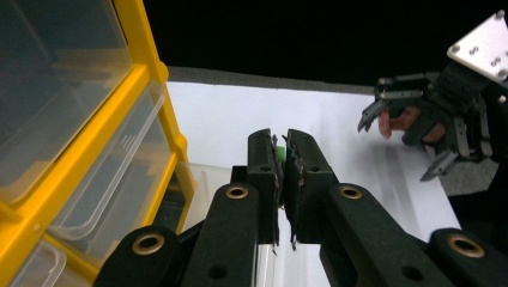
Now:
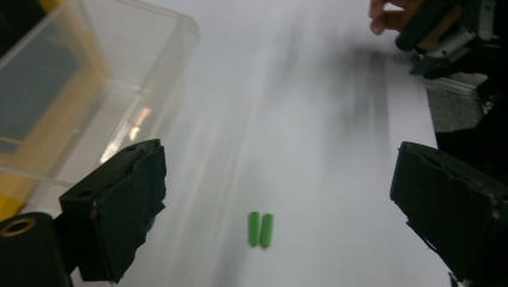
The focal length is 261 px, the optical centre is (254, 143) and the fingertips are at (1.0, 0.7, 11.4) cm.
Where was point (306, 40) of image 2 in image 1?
[333, 144]
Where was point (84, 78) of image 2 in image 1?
[186, 210]
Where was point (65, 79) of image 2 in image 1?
[180, 212]
